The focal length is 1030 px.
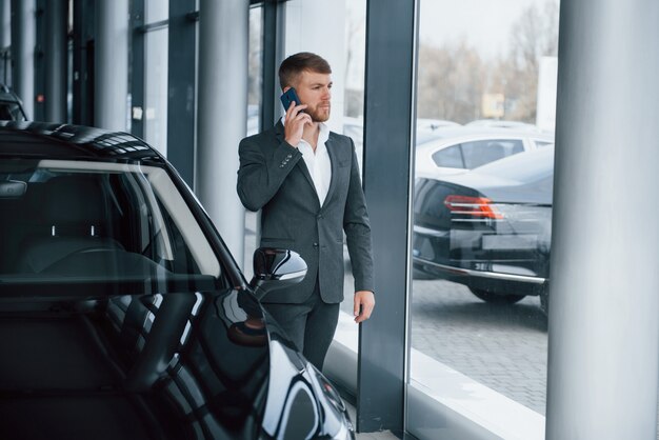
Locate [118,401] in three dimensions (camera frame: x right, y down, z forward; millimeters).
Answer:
(-468, 403, 2273)

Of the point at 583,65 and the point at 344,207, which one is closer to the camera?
the point at 583,65

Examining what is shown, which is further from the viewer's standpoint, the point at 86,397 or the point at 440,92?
the point at 440,92

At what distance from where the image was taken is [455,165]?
4.70 metres

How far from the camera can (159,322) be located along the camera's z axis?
2.78 meters

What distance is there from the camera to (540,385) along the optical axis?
4078mm

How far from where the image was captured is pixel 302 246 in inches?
141

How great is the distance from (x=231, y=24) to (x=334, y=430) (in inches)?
191

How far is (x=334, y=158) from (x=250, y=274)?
14.6 ft

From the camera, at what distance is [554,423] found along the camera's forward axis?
3168mm

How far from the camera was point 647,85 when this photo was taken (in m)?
2.92

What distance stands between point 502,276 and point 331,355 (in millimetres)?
1976

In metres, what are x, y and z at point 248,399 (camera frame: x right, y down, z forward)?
(-0.18, 0.41, 2.36)

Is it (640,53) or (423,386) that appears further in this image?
(423,386)

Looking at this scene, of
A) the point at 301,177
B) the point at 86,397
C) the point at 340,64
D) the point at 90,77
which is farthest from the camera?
the point at 90,77

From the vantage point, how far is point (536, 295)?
4.03 m

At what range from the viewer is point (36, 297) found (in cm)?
292

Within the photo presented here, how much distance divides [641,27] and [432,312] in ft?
7.56

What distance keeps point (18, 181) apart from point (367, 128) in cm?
201

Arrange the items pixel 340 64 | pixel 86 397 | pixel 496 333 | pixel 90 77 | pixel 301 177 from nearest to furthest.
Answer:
pixel 86 397 → pixel 301 177 → pixel 496 333 → pixel 340 64 → pixel 90 77

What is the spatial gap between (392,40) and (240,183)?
161 cm

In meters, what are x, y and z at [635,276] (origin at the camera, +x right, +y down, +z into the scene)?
(0.88, 0.16, 2.94)

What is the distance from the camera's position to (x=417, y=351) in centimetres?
510
